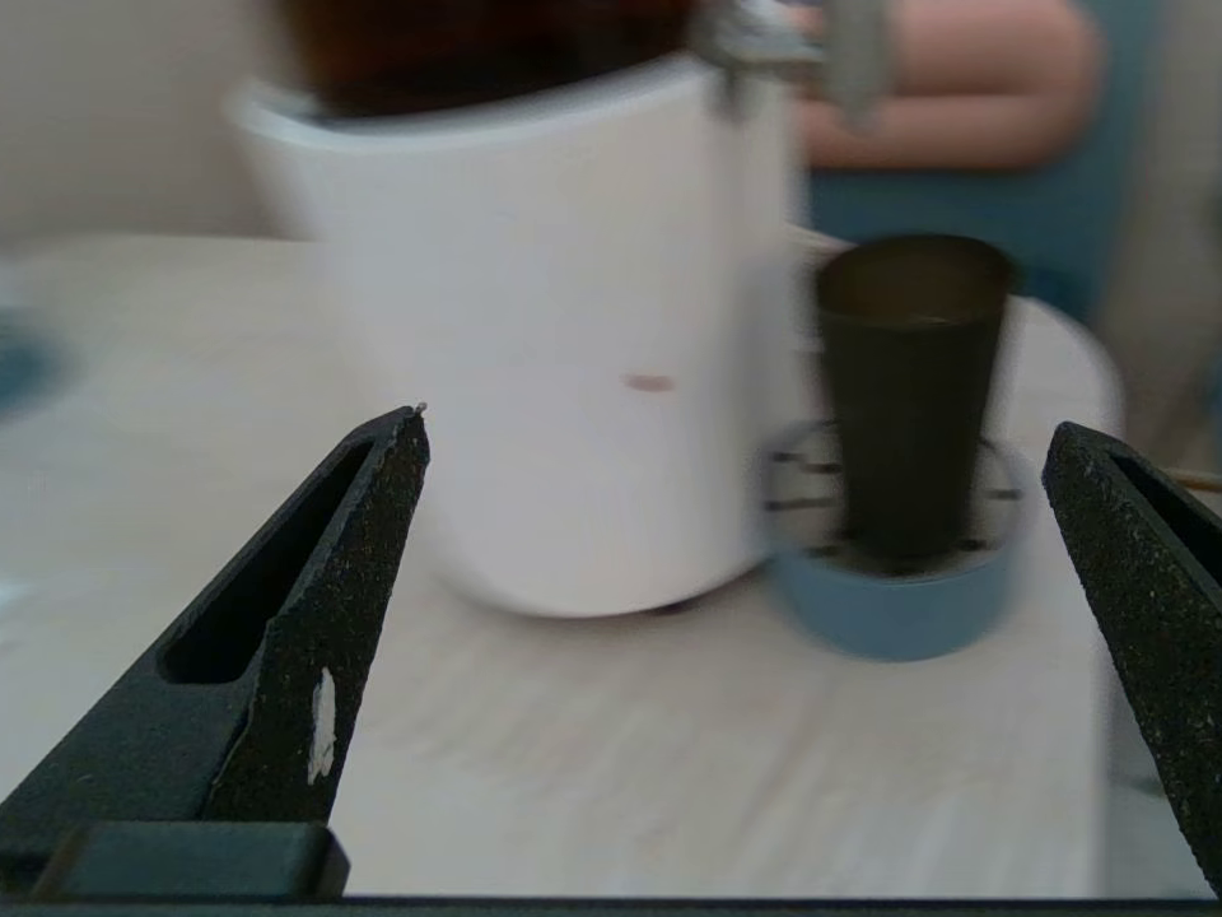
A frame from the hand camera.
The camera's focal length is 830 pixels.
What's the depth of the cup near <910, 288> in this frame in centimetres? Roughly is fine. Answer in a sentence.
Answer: From the lens, the cup near <910, 288> is about 34 centimeters away.
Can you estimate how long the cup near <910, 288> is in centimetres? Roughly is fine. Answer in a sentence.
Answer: The physical length of the cup near <910, 288> comes to roughly 14 centimeters.
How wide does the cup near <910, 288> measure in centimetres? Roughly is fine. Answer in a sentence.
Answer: The real-world width of the cup near <910, 288> is close to 6 centimeters.
